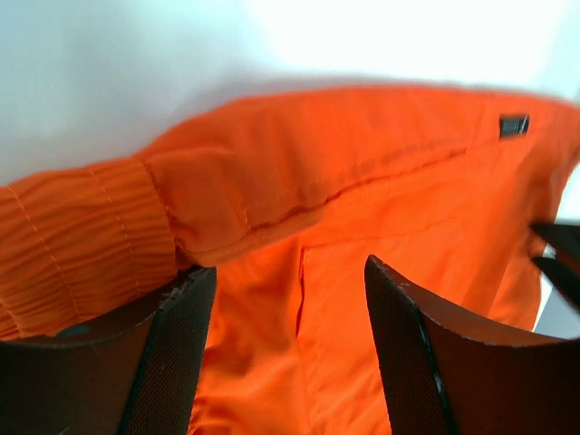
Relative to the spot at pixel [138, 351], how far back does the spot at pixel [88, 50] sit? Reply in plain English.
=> Roughly 3.1 cm.
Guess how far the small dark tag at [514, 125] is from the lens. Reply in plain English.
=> About 27.1 cm.
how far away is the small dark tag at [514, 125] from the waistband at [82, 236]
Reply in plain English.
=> Approximately 29.9 cm.
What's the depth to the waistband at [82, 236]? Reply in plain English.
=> About 10.4 cm from the camera.
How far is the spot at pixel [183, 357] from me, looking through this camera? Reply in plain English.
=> The depth is 10.5 cm.
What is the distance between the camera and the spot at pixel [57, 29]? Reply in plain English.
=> It's 10.1 cm away.
